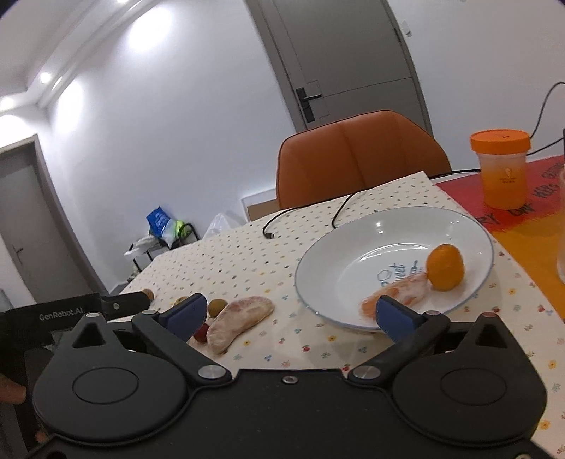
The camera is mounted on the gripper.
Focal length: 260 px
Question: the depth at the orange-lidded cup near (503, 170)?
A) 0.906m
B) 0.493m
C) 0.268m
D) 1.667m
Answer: C

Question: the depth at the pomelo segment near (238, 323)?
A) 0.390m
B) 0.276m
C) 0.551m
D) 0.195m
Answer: B

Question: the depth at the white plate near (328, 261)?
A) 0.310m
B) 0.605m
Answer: A

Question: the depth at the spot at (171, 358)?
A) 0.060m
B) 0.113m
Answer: A

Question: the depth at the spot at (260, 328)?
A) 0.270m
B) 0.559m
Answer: A

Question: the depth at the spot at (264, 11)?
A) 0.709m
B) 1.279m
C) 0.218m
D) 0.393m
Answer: B

